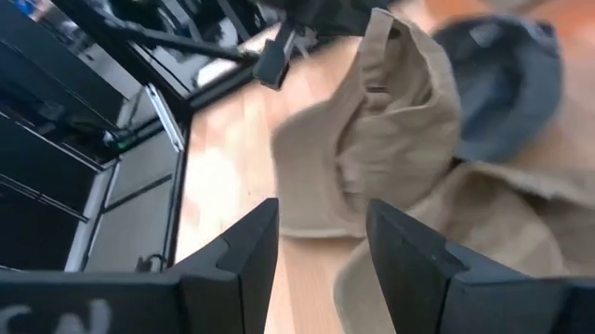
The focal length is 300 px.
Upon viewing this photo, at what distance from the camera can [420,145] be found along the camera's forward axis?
0.825ft

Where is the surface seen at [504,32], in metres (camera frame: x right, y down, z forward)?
(0.220, -0.140, 0.314)

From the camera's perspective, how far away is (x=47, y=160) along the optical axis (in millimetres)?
2441

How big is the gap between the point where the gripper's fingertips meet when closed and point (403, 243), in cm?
3.7

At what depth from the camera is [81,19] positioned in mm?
528

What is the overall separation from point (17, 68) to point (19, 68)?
0.018 m

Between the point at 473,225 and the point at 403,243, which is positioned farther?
the point at 473,225

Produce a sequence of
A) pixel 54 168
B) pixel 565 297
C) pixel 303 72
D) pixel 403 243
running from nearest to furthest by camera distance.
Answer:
pixel 565 297 → pixel 403 243 → pixel 303 72 → pixel 54 168

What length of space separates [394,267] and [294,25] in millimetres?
236

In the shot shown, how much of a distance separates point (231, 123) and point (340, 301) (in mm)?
446

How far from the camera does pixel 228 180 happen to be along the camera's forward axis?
1.704 feet

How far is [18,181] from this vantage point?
2178 mm

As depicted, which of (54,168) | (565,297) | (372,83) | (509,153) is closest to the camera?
(565,297)

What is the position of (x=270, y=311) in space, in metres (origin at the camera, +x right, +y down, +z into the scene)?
(-0.029, 0.165, 0.341)

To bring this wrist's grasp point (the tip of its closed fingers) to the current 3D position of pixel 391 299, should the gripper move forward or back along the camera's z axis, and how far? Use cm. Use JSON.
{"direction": "back", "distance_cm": 2.3}

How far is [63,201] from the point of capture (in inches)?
95.69

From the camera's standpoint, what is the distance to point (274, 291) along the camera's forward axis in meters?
0.353

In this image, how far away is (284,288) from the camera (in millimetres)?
350

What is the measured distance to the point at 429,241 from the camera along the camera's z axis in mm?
71

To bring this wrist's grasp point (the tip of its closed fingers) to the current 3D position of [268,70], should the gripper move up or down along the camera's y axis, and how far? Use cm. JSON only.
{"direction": "up", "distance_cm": 9.7}

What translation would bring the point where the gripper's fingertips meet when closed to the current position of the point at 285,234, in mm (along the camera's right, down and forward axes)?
(-23, 66, 267)

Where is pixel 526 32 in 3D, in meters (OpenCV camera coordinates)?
(0.229, -0.133, 0.296)

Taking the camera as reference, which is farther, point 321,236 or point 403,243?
point 321,236

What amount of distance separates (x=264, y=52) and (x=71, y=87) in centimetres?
347.7

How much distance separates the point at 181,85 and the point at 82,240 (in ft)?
7.366

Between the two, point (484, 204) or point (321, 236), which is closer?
point (484, 204)

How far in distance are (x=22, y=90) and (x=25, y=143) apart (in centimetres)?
227.9
